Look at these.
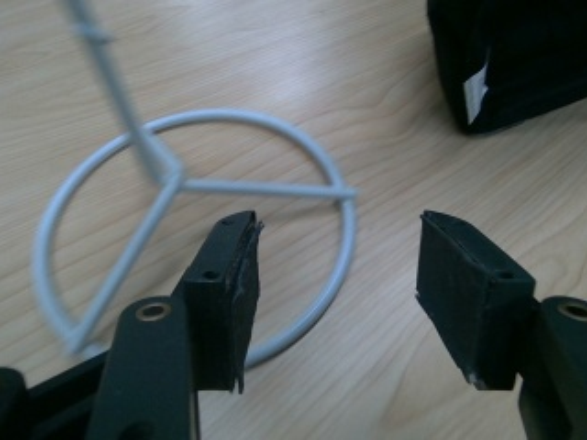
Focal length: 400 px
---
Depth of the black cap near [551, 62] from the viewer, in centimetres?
Estimated at 20.0 cm.
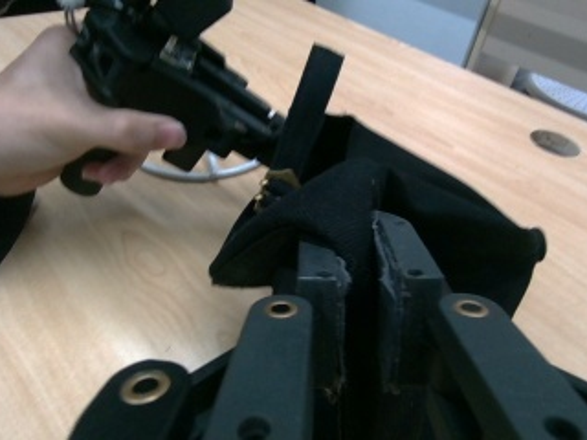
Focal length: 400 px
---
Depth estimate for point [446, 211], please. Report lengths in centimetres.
It's about 11.8 cm away.
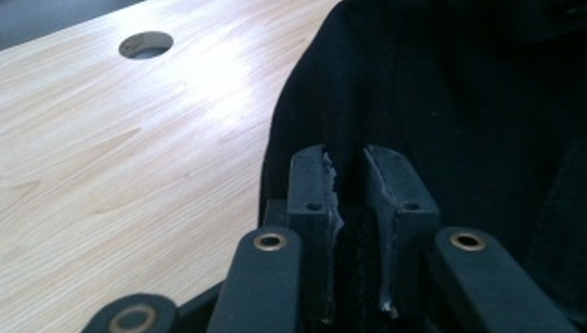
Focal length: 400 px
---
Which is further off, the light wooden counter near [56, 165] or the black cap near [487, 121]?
The light wooden counter is more distant.
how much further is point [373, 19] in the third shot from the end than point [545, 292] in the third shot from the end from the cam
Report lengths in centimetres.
Close to 11.3 cm.
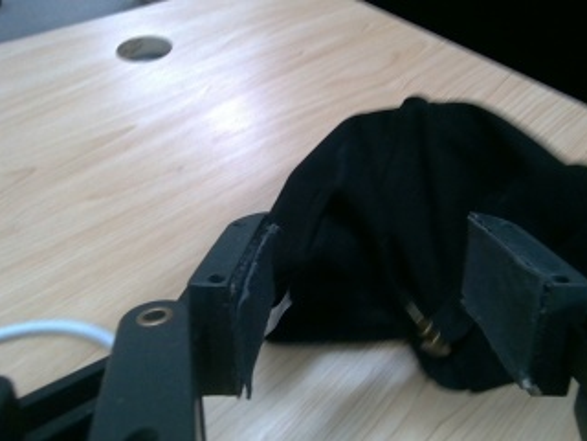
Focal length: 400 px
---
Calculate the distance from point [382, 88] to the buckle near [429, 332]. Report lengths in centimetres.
They're about 23.3 cm apart.
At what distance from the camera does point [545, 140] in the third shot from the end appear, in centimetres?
I'd say 39.2 cm.
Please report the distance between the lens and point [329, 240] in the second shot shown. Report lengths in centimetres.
The camera is 9.0 cm from point [329, 240] in the second shot shown.
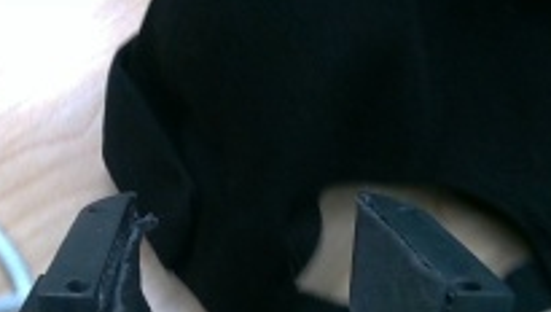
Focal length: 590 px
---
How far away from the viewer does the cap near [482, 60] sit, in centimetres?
22.1 cm, roughly.
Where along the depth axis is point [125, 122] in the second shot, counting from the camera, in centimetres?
I'd estimate 19.3 cm.
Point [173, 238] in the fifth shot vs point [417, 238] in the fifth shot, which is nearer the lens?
The nearer one is point [417, 238] in the fifth shot.
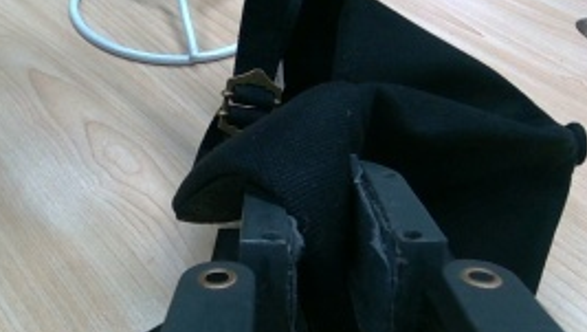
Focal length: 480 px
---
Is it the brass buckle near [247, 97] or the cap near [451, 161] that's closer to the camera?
the cap
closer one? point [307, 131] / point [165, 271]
Point [307, 131], I think.
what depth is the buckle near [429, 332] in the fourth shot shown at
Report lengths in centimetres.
About 18.4 cm from the camera.
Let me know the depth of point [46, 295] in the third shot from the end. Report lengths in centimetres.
Depth: 21.8 cm.
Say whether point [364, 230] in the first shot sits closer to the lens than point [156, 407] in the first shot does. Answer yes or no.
no
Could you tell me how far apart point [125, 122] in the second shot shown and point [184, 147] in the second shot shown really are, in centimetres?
3.0 cm
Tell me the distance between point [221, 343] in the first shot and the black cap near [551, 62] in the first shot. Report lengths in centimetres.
Close to 21.8 cm.
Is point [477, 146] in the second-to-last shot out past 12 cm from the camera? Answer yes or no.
yes
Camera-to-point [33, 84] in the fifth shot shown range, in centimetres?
I'd say 22.0 cm.
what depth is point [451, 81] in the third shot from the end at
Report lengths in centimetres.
35.4 cm.
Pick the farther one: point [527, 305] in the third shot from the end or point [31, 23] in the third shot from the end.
My answer is point [31, 23] in the third shot from the end.
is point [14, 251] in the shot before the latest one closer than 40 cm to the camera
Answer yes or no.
yes
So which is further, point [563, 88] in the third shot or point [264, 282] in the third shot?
Point [563, 88] in the third shot is further.
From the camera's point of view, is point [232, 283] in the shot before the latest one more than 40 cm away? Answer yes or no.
no
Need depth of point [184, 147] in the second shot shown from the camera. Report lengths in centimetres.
21.0 cm from the camera.
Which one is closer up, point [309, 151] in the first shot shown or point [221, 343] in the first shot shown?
That's point [221, 343] in the first shot shown.
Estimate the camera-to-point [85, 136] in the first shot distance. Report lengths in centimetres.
It's 21.1 cm away.
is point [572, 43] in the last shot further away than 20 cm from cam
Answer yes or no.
yes
